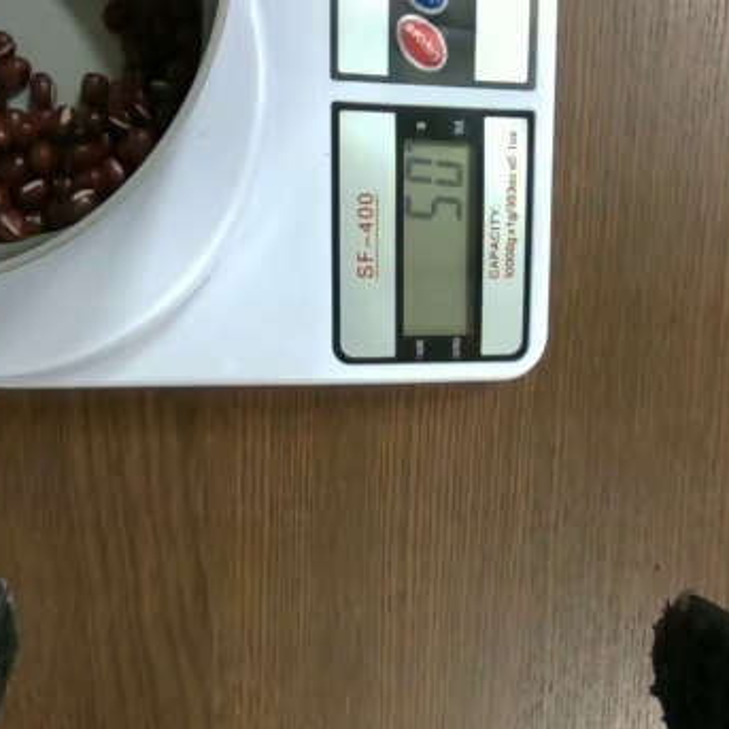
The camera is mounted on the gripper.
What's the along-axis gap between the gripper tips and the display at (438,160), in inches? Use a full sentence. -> The forward offset of the display at (438,160) from the gripper's fingertips along the tool axis is 4.9 in.
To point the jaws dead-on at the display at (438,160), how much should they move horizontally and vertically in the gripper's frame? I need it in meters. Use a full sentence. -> The sideways and vertical offset from the gripper's axis to the display at (438,160) is 0.025 m right and 0.045 m up.
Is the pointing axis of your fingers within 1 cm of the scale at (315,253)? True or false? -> False
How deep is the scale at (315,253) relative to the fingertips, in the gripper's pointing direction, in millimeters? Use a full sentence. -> Projected onto the approach axis, the distance from the fingertips to the scale at (315,253) comes to 109 mm.
